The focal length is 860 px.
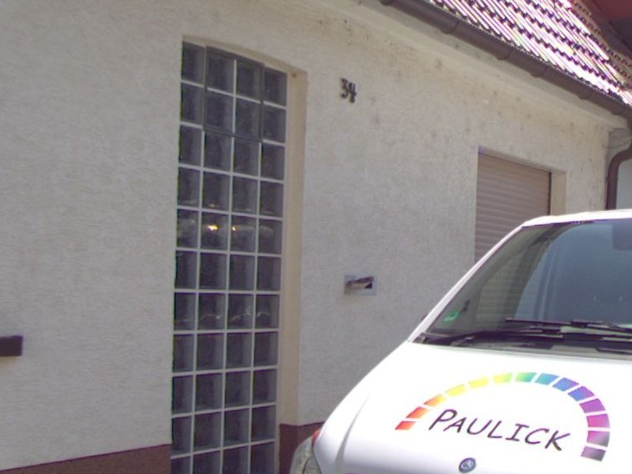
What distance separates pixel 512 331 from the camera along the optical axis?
322cm

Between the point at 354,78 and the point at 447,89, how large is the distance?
1076 mm

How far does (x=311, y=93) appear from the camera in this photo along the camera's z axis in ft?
16.4

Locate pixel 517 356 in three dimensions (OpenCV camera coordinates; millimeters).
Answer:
(719, 409, 2978)

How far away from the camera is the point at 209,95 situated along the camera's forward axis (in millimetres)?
4621

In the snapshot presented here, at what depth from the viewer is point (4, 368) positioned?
3.62 meters

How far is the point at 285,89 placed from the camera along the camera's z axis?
5037 millimetres

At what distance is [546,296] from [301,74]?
6.09ft

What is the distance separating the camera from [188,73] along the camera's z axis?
14.8 ft

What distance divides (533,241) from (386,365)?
122cm

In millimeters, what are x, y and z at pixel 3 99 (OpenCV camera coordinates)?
(-1247, -531, 3640)

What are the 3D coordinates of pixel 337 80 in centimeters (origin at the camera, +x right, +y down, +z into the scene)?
(15, -89, 517)

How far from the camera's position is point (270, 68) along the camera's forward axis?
16.0ft

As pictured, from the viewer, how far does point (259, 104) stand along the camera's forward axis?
16.0 ft

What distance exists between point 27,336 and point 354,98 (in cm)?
245

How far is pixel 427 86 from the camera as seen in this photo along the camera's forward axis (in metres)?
5.90
